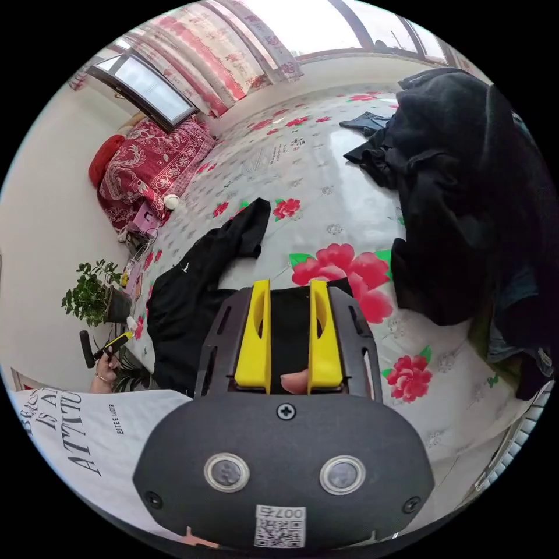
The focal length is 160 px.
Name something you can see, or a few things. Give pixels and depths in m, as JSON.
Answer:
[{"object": "shorts", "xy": [186, 292], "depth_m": 0.511}]

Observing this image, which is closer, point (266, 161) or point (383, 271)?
point (383, 271)

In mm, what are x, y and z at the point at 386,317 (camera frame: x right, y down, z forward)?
(197, 58, 267)

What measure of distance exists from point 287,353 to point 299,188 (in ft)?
1.569

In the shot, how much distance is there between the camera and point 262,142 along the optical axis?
30.10 inches

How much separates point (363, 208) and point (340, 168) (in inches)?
7.89

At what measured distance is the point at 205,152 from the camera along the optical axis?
114.1 centimetres

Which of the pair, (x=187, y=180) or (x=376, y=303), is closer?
(x=376, y=303)

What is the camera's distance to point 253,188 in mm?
588

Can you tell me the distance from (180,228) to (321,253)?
80.6cm

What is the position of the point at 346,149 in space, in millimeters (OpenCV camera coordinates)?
(241, -506, 456)

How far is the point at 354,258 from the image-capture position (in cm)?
33.0

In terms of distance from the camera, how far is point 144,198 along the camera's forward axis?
828 mm

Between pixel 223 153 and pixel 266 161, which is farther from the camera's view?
pixel 223 153

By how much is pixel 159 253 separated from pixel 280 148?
0.886 meters

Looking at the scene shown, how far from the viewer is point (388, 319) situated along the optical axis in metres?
0.264

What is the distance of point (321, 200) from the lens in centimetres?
42.2

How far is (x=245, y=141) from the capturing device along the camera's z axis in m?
0.892
